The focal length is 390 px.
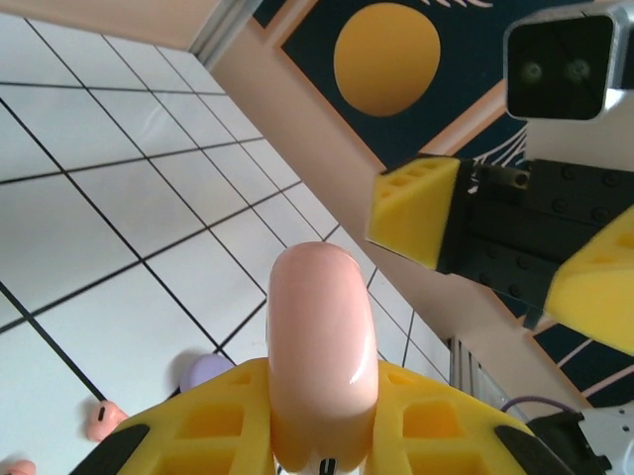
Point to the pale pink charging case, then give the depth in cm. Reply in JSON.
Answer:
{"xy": [322, 327], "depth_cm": 6.7}

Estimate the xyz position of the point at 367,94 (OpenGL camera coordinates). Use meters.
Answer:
(0.091, 0.254, -0.682)

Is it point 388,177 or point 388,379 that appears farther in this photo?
point 388,177

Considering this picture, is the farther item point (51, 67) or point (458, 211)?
point (51, 67)

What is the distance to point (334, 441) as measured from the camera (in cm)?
6.5

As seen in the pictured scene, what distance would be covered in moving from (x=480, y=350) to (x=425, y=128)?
1.418 ft

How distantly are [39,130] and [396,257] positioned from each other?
585mm

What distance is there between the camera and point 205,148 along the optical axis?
51.9cm

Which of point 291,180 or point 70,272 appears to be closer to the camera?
point 70,272

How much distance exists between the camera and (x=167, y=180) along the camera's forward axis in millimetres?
422

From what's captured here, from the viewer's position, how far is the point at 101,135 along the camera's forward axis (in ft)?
1.281

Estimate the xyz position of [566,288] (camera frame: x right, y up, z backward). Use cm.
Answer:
(7.0, -1.4, -10.8)

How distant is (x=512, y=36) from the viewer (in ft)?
0.553

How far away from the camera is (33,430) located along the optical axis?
21.1 centimetres

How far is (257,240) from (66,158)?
21.1cm

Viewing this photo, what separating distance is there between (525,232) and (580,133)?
5.0 cm

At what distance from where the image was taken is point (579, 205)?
0.555 feet

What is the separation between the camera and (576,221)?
172 millimetres
